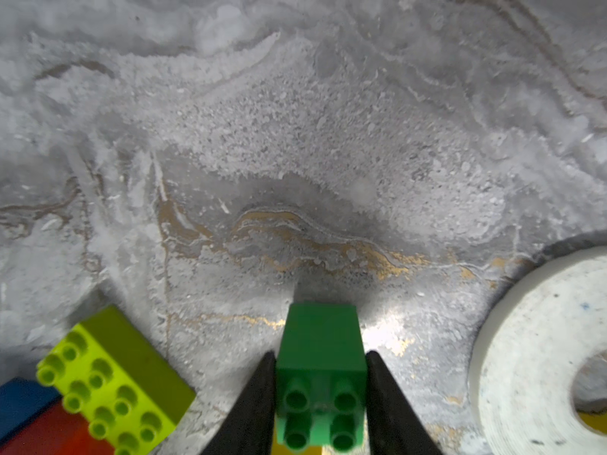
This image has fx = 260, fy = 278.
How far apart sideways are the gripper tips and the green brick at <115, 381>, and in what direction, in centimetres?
9.7 centimetres left
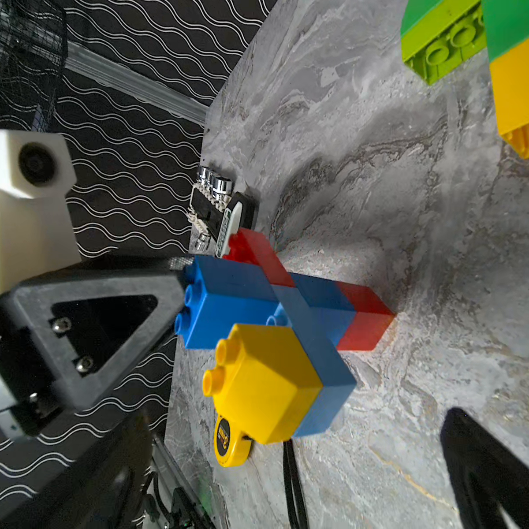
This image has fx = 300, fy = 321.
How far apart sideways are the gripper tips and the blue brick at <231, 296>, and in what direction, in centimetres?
3.3 centimetres left
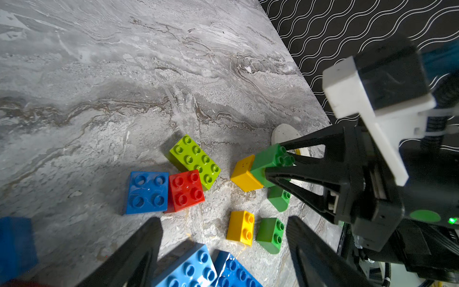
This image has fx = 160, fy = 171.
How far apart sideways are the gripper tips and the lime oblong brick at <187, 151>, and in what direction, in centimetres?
4.7 centimetres left
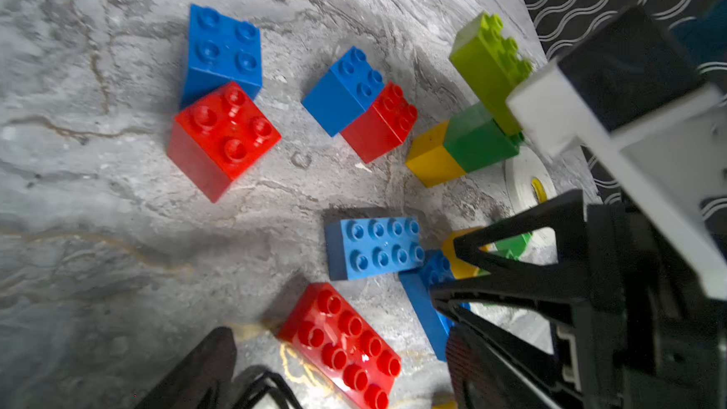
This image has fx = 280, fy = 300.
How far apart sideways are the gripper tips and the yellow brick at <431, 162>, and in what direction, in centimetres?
7.0 centimetres right
